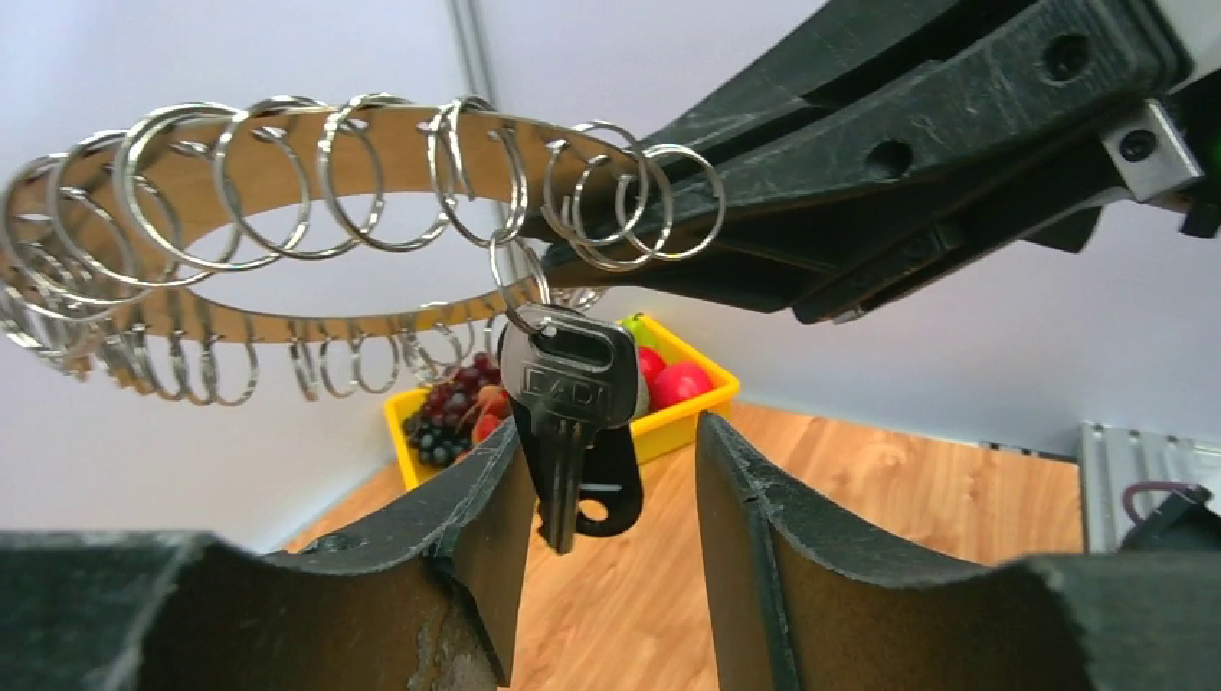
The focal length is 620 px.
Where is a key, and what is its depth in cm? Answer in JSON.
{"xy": [570, 366], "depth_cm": 11.2}
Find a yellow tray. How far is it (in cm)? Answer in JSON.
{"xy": [663, 431], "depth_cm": 68.1}
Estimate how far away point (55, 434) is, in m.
0.504
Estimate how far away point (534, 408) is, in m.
0.115
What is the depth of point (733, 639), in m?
0.096
